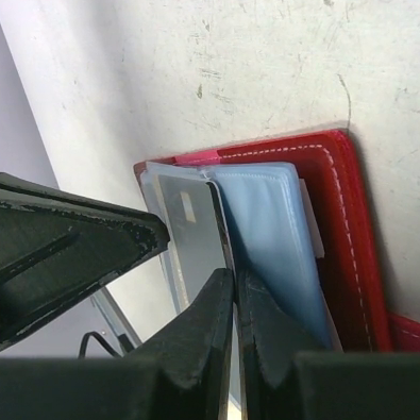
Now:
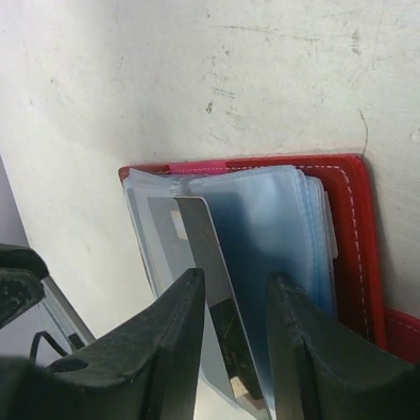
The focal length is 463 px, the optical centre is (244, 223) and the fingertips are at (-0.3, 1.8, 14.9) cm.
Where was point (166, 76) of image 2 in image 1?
[160, 62]
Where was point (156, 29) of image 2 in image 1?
[146, 13]
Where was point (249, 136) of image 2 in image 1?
[237, 119]
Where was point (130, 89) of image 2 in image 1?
[133, 82]
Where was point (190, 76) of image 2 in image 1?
[180, 59]
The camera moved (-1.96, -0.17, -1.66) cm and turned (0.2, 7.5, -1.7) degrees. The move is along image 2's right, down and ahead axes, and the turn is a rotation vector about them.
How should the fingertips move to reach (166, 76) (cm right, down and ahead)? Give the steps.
In image 1: (160, 62)
Lens distortion: small
Corrected for the turn = (160, 62) rotated by (-0.2, -7.5, 1.7) degrees = (101, 55)
Parallax in x = 101 - 166 = -65 px
Pixels from centre = 101 - 244 = -143 px
Depth = (focal length * move right - pixels from centre * move ahead) / parallax = (463 * (-1.96) - (-143) * (-1.66)) / (-65) = (-907.48 - 237.38) / (-65) = -1144.86 / (-65) = 17.6 cm
Right of the camera = (x - centre x) * depth / focal length = (166 - 244) * 17.6 / 463 = -3.0 cm
Down from the camera = (y - centre y) * depth / focal length = (76 - 223) * 17.6 / 463 = -5.6 cm
From the fingertips = (right, down, depth) - fingertips = (-3.0, -5.6, 17.6) - (-0.3, 1.8, 14.9) = (-2.7, -7.4, 2.7) cm
Between the fingers? no
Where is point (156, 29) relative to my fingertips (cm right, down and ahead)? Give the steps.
In image 1: (146, 13)
Lens distortion: small
Corrected for the turn = (146, 13) rotated by (-0.2, -7.5, 1.7) degrees = (87, 3)
Parallax in x = 87 - 156 = -69 px
Pixels from centre = 87 - 244 = -157 px
Depth = (focal length * move right - pixels from centre * move ahead) / parallax = (463 * (-1.96) - (-157) * (-1.66)) / (-69) = (-907.48 - 260.62) / (-69) = -1168.1 / (-69) = 16.9 cm
Right of the camera = (x - centre x) * depth / focal length = (156 - 244) * 16.9 / 463 = -3.2 cm
Down from the camera = (y - centre y) * depth / focal length = (29 - 223) * 16.9 / 463 = -7.1 cm
From the fingertips = (right, down, depth) - fingertips = (-3.2, -7.1, 16.9) - (-0.3, 1.8, 14.9) = (-2.9, -8.9, 2.0) cm
Between the fingers? no
